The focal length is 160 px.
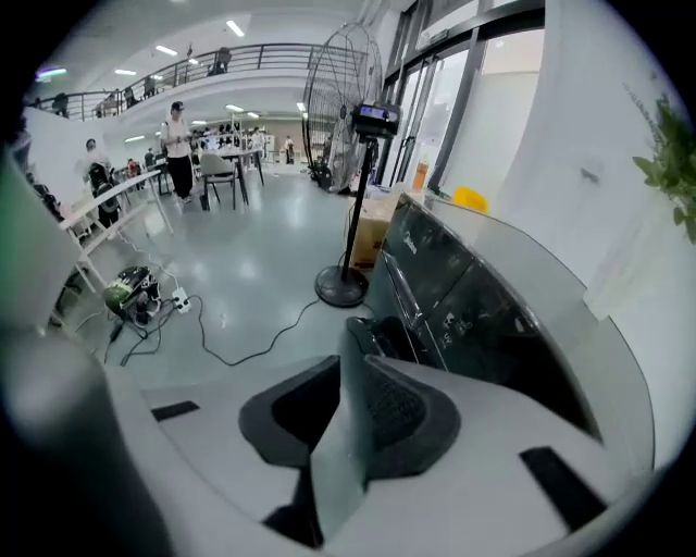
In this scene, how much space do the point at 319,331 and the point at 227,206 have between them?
94.52 inches

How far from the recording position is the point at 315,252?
1517 mm

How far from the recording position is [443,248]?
0.152 m

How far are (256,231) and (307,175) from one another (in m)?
3.243

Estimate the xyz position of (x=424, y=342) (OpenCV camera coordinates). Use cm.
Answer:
(8.3, 7.4, 17.1)

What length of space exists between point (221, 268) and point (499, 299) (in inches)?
62.16

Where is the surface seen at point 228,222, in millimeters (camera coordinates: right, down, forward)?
(-1490, -667, 1675)

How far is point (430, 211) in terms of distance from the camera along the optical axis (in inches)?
7.28

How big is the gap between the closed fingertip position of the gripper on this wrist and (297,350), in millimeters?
860

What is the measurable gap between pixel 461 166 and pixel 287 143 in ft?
15.235

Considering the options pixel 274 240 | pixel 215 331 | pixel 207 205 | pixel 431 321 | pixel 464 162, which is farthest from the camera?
pixel 207 205

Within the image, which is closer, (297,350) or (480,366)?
(480,366)

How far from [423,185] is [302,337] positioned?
1595 mm

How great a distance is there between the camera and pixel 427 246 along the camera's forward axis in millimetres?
176

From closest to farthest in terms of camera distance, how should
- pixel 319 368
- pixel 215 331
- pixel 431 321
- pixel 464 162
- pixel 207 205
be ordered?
1. pixel 319 368
2. pixel 431 321
3. pixel 215 331
4. pixel 464 162
5. pixel 207 205

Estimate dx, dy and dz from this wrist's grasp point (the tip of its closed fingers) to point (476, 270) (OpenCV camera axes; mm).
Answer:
(106, -58, 5)

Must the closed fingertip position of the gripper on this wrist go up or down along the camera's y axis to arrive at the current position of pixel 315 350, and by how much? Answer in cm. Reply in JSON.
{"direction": "down", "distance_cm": 35.5}

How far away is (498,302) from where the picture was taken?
0.297ft

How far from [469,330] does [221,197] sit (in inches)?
136.01

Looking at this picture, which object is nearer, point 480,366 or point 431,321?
point 480,366

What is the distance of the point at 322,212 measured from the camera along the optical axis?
2.248 m

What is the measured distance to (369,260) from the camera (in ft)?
4.430

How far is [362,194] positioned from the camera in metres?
0.794

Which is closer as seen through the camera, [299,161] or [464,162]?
[464,162]

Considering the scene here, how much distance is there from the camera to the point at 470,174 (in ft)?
3.418

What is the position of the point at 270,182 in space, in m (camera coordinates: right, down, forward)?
(-1.815, -2.125, 3.158)

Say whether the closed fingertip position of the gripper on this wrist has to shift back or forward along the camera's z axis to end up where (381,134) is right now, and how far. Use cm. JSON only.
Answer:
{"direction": "forward", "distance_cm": 45.8}
